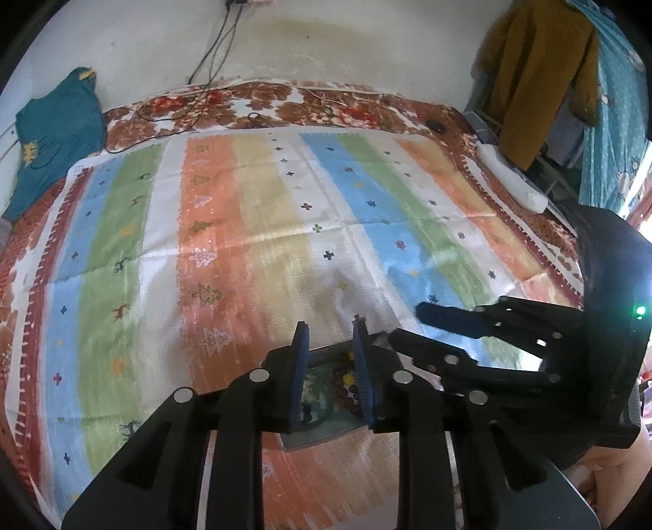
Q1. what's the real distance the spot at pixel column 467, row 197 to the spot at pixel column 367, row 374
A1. 29.5 inches

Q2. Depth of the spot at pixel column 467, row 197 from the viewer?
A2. 25.9 inches

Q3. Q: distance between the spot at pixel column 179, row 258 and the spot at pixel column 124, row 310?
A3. 4.7 inches

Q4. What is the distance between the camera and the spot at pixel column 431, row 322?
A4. 6.7 inches

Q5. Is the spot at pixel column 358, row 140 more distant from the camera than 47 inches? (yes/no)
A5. no

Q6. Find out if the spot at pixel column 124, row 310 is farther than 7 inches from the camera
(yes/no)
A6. yes

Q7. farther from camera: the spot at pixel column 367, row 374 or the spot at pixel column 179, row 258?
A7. the spot at pixel column 179, row 258

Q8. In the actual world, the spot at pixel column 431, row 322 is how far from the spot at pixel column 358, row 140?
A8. 27.1 inches

